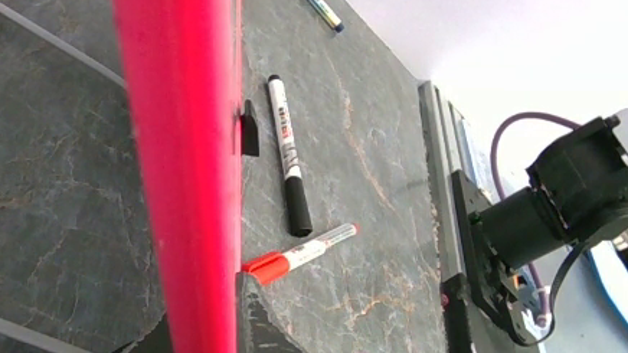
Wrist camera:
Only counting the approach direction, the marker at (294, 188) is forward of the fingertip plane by 17.1 cm.
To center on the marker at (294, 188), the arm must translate right.
